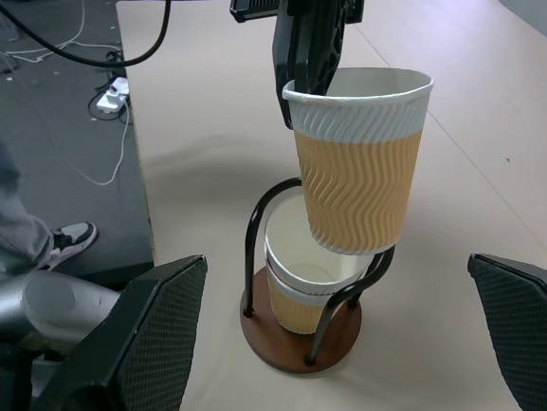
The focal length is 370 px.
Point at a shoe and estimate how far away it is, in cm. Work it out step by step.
Position in the image: (72, 239)
Edges: (56, 229), (72, 256)
Size in pixels = sqrt((72 - 56)^2 + (256 - 229)^2) = 31 px
Physical size ≈ 9.5 cm
Depth = focal length * physical size / size in pixels = 370 * 9.5 / 31 = 113.4 cm
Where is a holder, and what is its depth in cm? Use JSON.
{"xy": [289, 351], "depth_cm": 30.0}
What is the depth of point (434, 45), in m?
0.677
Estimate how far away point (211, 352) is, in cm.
30.0
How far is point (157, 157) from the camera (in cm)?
42.4
